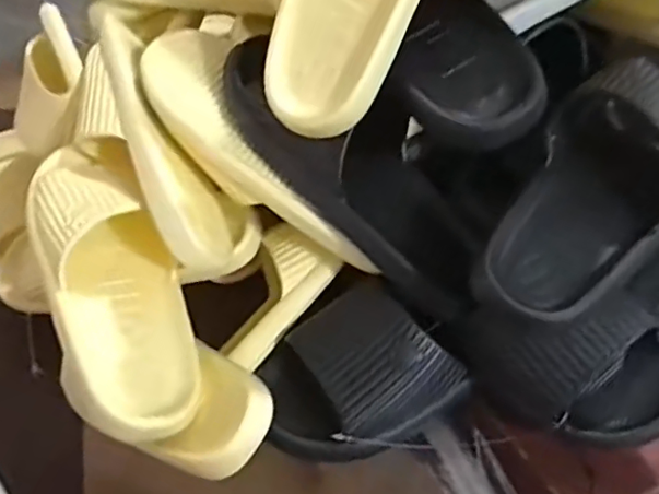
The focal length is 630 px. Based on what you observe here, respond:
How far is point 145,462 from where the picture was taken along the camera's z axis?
0.540 m

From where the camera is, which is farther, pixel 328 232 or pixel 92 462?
pixel 92 462

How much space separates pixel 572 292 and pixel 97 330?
0.330m

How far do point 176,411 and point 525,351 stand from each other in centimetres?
24.5

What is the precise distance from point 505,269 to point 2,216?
48.7cm

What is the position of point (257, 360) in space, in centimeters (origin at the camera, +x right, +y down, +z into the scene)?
(-5.8, 9.1, 51.0)

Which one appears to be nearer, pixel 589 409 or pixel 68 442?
pixel 589 409

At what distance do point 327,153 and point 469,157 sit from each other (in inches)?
4.75

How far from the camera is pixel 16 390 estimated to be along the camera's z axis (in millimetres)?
564

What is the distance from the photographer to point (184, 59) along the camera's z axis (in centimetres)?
51.4

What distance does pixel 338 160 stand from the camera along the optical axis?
44.9cm

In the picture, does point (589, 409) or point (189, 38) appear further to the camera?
point (189, 38)

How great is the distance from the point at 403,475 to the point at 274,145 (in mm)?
282

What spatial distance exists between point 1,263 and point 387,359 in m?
0.383

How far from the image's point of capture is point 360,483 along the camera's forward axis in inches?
20.33

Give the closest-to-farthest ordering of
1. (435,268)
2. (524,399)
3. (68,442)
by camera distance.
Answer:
1. (524,399)
2. (435,268)
3. (68,442)

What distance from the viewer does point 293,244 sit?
20.92 inches

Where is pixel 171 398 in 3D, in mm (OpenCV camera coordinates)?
(-113, 108, 453)

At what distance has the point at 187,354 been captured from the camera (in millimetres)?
481

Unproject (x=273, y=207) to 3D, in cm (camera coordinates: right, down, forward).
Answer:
(-4.3, -3.1, 48.4)

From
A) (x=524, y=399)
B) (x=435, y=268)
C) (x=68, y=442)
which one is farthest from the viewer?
(x=68, y=442)

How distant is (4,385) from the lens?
56.8cm

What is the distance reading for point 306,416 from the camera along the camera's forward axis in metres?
0.488
